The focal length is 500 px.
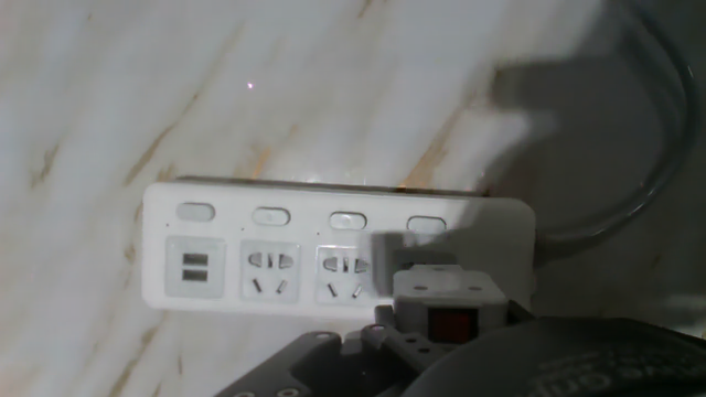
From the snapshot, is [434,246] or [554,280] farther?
[554,280]

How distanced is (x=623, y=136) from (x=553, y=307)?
0.108 meters

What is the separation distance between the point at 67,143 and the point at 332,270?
0.188 metres

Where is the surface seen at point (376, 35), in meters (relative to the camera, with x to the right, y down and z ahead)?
(0.010, -0.097, 0.295)

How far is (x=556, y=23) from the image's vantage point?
288 millimetres

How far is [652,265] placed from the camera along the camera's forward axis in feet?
0.966

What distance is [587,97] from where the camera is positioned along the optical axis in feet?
0.950

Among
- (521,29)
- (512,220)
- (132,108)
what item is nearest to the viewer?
(512,220)

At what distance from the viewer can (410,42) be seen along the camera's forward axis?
294mm

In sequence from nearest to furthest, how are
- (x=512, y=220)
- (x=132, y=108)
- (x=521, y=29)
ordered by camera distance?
(x=512, y=220), (x=521, y=29), (x=132, y=108)

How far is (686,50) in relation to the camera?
0.283m

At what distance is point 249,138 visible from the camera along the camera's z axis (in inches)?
12.05

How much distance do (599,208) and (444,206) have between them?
0.098 meters

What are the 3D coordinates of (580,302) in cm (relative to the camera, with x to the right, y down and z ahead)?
(13.2, 6.1, 29.9)

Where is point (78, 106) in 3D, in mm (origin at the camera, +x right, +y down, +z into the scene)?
(-175, -59, 313)

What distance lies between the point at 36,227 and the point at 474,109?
11.23 inches

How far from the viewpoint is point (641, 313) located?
297 millimetres

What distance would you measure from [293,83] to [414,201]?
104 millimetres

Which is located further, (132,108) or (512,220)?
(132,108)

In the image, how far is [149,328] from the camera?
32.1cm

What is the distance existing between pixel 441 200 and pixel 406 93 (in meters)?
0.071

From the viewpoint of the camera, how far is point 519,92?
292 millimetres

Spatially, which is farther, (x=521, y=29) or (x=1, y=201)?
(x=1, y=201)
